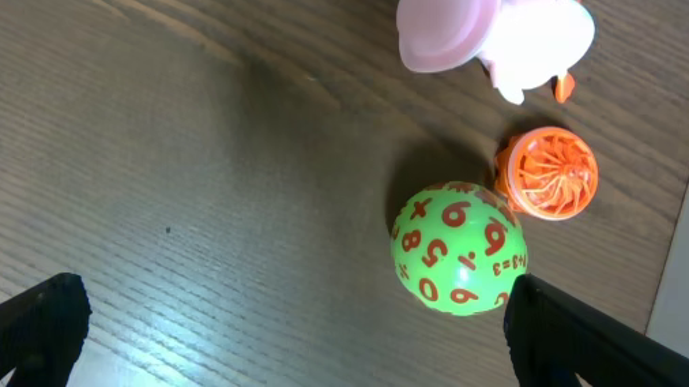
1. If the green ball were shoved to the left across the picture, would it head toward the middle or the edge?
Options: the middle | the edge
the middle
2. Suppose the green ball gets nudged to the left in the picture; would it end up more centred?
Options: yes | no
yes
